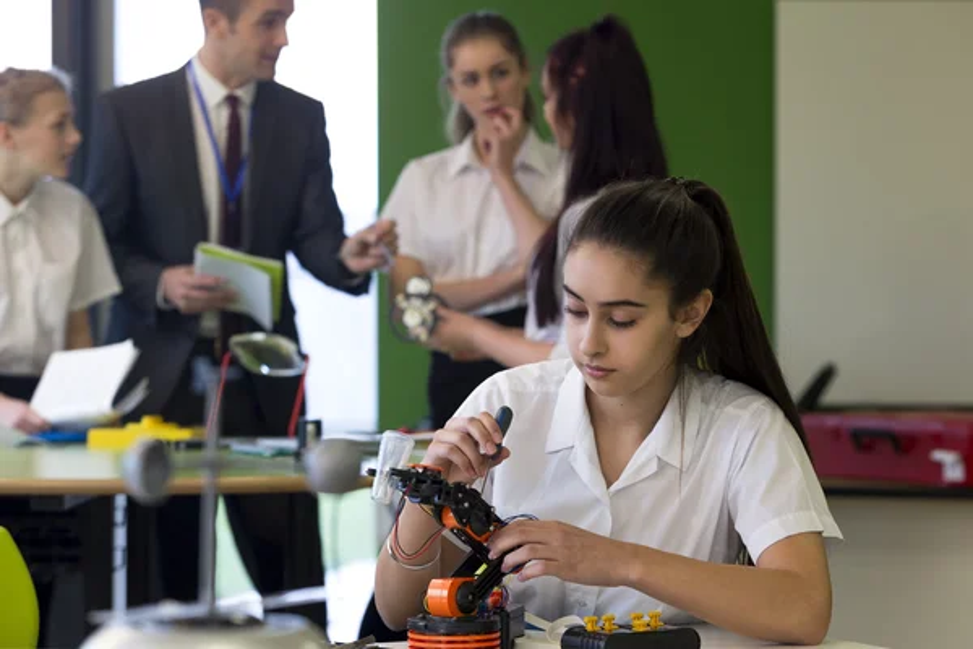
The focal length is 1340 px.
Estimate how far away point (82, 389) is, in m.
3.756
